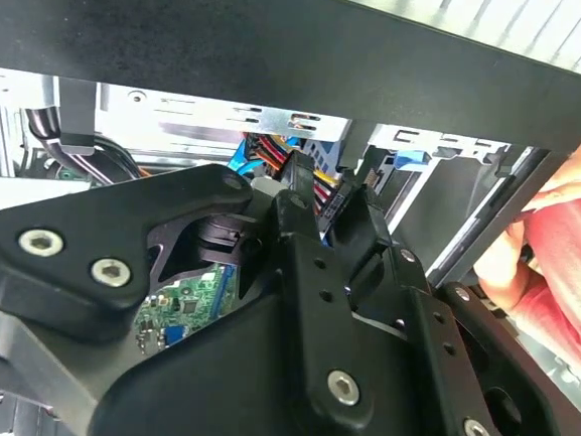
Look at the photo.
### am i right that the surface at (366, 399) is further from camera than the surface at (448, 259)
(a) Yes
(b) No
(b)

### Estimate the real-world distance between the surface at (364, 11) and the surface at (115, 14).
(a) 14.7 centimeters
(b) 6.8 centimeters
(b)

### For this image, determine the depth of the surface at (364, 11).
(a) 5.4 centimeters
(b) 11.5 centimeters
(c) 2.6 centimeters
(b)

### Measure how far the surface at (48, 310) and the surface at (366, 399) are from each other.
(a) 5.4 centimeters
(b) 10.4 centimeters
(a)

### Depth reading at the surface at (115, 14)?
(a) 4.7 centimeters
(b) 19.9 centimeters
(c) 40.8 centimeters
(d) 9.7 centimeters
(d)

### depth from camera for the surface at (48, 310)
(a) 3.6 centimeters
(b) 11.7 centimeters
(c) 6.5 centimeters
(c)

